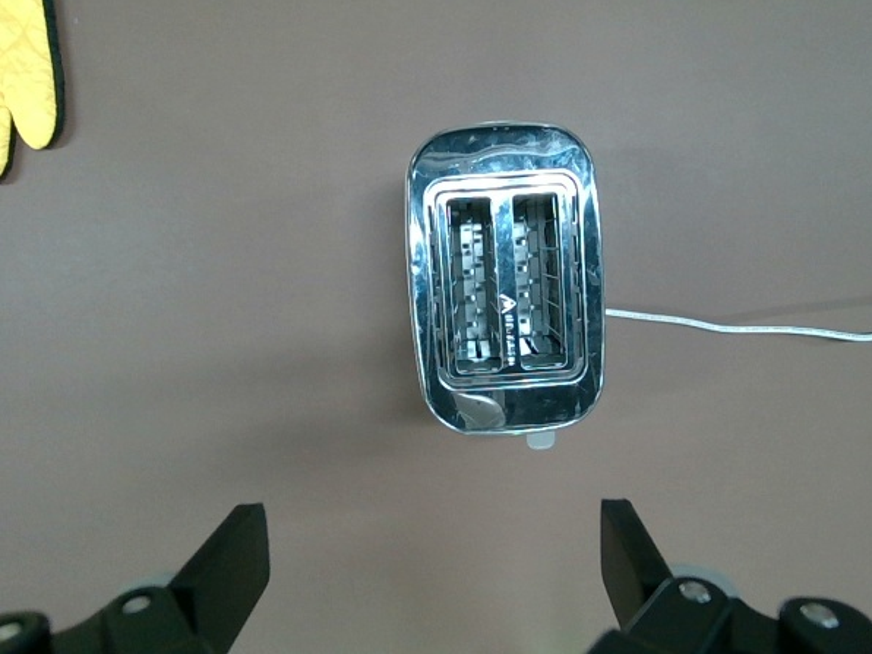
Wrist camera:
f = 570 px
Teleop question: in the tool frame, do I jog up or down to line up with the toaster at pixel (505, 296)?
up
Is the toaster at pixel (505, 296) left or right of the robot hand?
right
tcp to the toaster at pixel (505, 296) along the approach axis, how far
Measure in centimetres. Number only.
29
